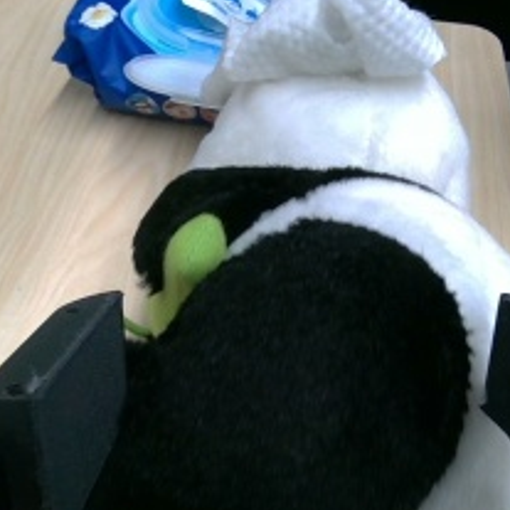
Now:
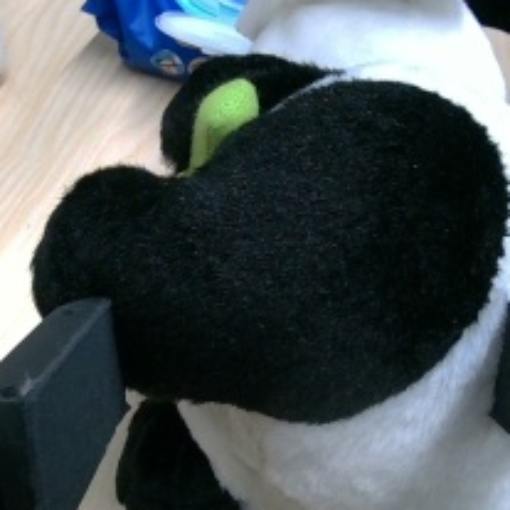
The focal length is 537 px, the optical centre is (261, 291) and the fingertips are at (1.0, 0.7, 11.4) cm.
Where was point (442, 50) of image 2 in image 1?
[402, 129]
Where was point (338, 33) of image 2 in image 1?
[301, 118]
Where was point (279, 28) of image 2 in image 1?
[243, 106]
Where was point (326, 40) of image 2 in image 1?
[290, 125]
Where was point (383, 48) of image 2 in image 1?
[344, 131]
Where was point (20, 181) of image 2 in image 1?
[9, 241]
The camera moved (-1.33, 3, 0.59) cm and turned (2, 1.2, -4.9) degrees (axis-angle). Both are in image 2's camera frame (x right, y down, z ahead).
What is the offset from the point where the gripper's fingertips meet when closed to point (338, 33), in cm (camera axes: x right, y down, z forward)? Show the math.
In image 1: (301, 118)
Lens distortion: small
Corrected for the turn = (301, 118) rotated by (-2, -1.2, 4.9) degrees = (303, 142)
Shift in y = 142 - 33 = 109 px
Pixels from centre = 142 - 291 = -149 px
Depth = (focal length × move down - pixels from centre × move ahead) / shift = (537 × 3 - (-149) × 0.59) / 109 = (1611 - (-87.91)) / 109 = 1698.91 / 109 = 15.6 cm
Right of the camera = (x - centre x) × depth / focal length = (338 - 261) × 15.6 / 537 = 2.2 cm
Down from the camera = (y - centre y) × depth / focal length = (33 - 291) × 15.6 / 537 = -7.5 cm
From the fingertips = (right, down, depth) - fingertips = (2.2, -7.5, 15.6) - (1.0, 0.7, 11.4) = (1.2, -8.2, 4.2) cm
Between the fingers? no
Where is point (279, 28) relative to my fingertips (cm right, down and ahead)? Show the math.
In image 1: (243, 106)
Lens distortion: small
Corrected for the turn = (243, 106) rotated by (-2, -1.2, 4.9) degrees = (247, 125)
Shift in y = 125 - 28 = 97 px
Pixels from centre = 125 - 291 = -166 px
Depth = (focal length × move down - pixels from centre × move ahead) / shift = (537 × 3 - (-166) × 0.59) / 97 = (1611 - (-97.94)) / 97 = 1708.94 / 97 = 17.6 cm
Right of the camera = (x - centre x) × depth / focal length = (279 - 261) × 17.6 / 537 = 0.6 cm
Down from the camera = (y - centre y) × depth / focal length = (28 - 291) × 17.6 / 537 = -8.6 cm
From the fingertips = (right, down, depth) - fingertips = (0.6, -8.6, 17.6) - (1.0, 0.7, 11.4) = (-0.4, -9.3, 6.2) cm
Between the fingers? no
